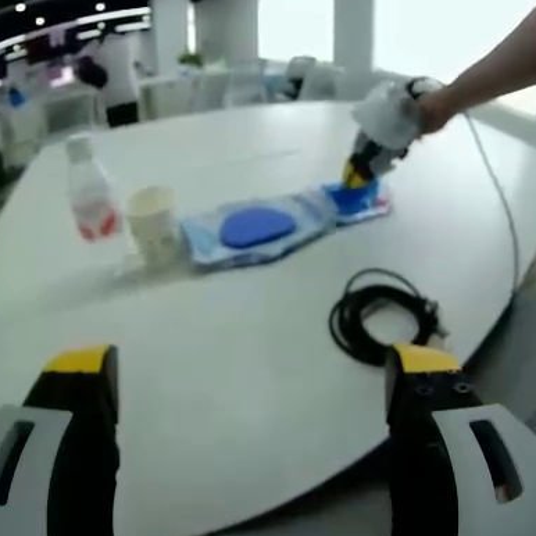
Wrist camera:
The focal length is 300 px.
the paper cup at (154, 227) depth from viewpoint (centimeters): 32.3
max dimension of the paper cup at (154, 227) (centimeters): 9.9
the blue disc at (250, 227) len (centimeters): 11.0
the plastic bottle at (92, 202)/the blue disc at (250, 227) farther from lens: blue disc
